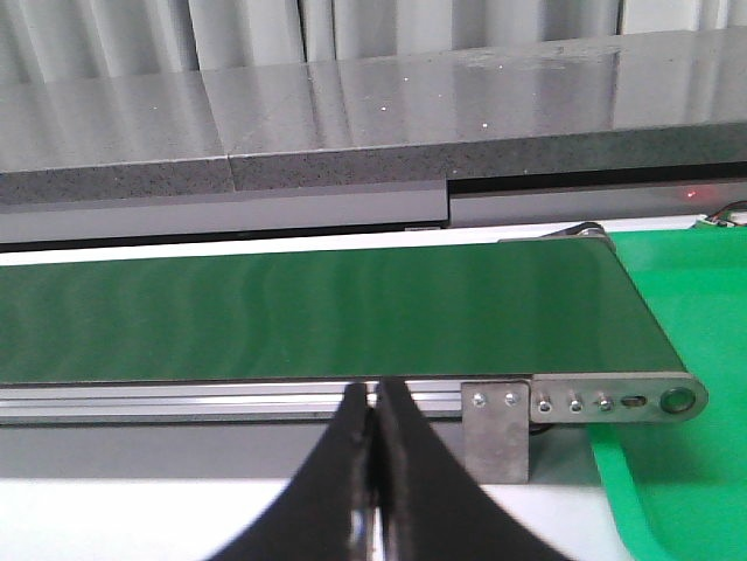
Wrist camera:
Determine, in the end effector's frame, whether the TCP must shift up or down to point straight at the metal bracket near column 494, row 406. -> Down.
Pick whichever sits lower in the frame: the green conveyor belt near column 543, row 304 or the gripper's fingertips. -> The gripper's fingertips.
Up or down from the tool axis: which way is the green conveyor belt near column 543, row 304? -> Down.
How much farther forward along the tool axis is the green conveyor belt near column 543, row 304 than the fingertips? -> 215 millimeters.
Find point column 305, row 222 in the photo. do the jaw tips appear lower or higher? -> Lower.
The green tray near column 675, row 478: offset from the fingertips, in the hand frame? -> Right 157 millimeters; down 141 millimeters; forward 151 millimeters.
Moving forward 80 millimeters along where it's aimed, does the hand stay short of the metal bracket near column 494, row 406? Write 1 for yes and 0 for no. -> 1
